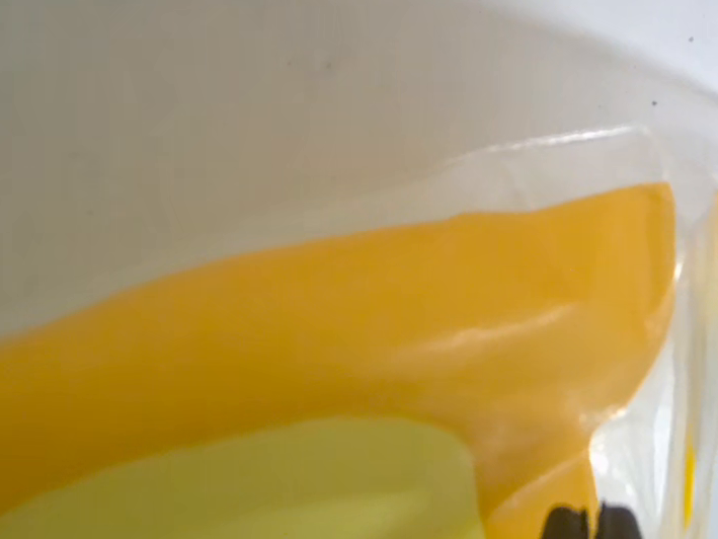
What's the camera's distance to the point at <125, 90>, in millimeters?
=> Close to 103mm.
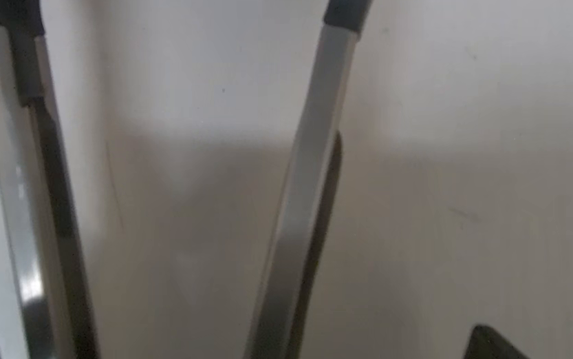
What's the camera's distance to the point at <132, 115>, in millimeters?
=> Close to 119mm.
